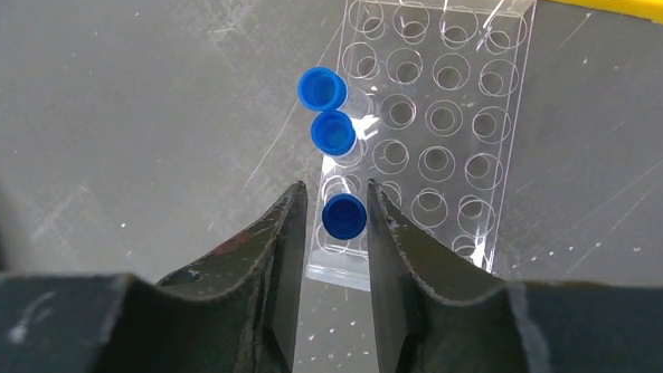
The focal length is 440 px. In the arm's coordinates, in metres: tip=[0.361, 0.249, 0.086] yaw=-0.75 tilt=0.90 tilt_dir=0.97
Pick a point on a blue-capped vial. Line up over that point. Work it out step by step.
Blue-capped vial: at (323, 92)
Where the gripper would land: (336, 193)
Error right in the picture ≈ 0.000 m
Error up in the picture ≈ 0.033 m
Picture right, in the arm's axes = (cos(yaw), sin(yaw)) = (cos(-0.75), sin(-0.75)) = (0.732, -0.682)
Picture up, in the arm's axes = (-sin(yaw), cos(yaw)) = (0.682, 0.732)
Move = error right × picture right + error up × picture up = 0.000 × (0.732, -0.682) + 0.033 × (0.682, 0.732) = (0.023, 0.024) m
New position = tip + move = (0.361, 0.249) + (0.023, 0.024) = (0.384, 0.273) m
Distance to move = √(0.023² + 0.024²) = 0.033 m
Lined up before moving (within 0.02 m)? 0.033 ≥ 0.02, so no
